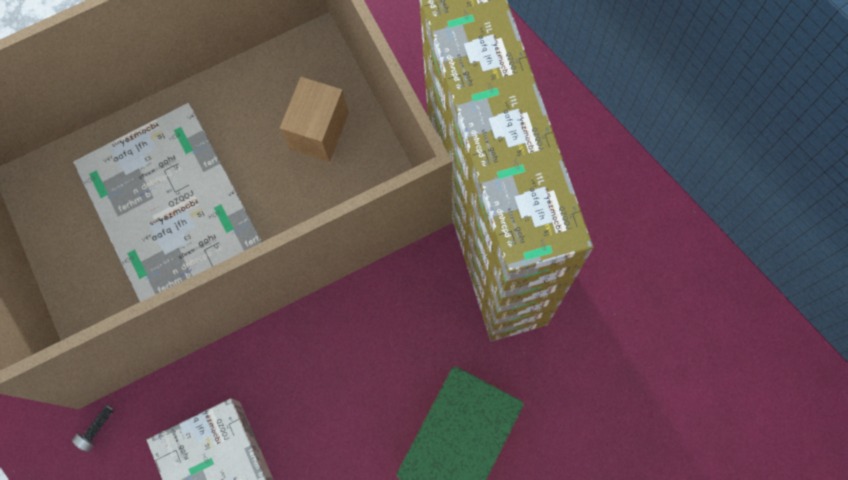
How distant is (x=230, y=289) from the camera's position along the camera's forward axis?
2.372ft

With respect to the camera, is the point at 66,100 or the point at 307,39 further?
the point at 307,39

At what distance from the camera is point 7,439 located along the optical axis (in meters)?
0.82

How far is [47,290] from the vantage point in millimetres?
854

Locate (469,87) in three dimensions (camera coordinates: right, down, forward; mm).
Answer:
(29, -98, 588)

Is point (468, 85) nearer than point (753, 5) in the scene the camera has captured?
Yes

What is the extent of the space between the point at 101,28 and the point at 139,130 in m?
0.13

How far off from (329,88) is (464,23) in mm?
264

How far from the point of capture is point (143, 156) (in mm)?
872

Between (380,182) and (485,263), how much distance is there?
223 millimetres

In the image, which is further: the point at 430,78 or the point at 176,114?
the point at 176,114

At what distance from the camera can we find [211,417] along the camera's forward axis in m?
0.79

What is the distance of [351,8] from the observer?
0.76 meters

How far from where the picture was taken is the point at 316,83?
84.0 centimetres

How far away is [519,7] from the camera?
3.463ft

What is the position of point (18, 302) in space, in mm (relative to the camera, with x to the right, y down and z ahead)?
(-347, 54, 785)

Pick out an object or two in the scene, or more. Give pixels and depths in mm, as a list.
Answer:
- sponge (461, 431): 776 mm
- bolt (92, 430): 809 mm

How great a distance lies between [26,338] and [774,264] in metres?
0.72
